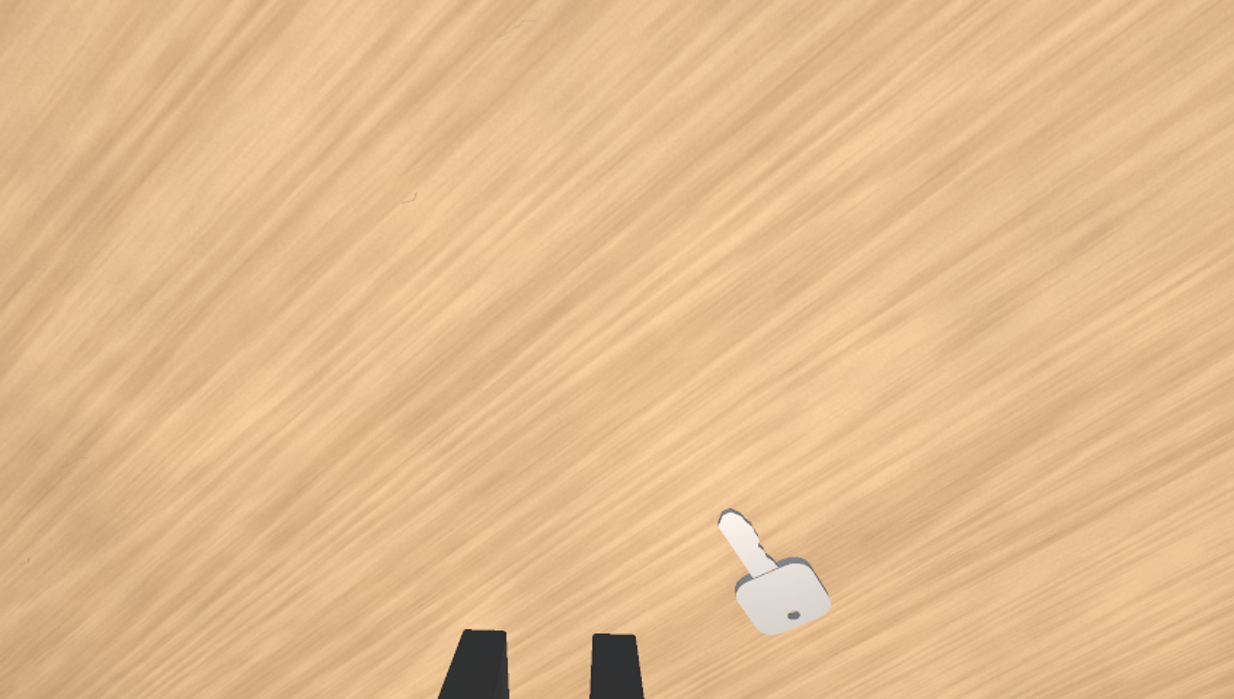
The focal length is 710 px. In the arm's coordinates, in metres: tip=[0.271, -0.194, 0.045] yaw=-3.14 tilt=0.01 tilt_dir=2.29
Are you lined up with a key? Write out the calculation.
Key: at (773, 581)
Where the gripper would land: (571, 458)
Offset right in the picture: about 0.063 m
Offset up in the picture: about -0.042 m
Picture right, in the arm's axes = (cos(yaw), sin(yaw)) = (cos(-3.14), sin(-3.14)) = (-1.000, -0.002)
Picture up, in the arm's axes = (-sin(yaw), cos(yaw)) = (0.002, -1.000)
Move = offset right * picture right + offset up * picture up = 0.063 * (-1.000, -0.002) + (-0.042) * (0.002, -1.000) = (-0.063, 0.042) m
Goal = tip + move = (0.271, -0.194) + (-0.063, 0.042) = (0.208, -0.152) m
Distance to move = sqrt((-0.063)^2 + 0.042^2) = 0.076 m
Lined up (within 0.02 m)? 0.076 >= 0.02, so no
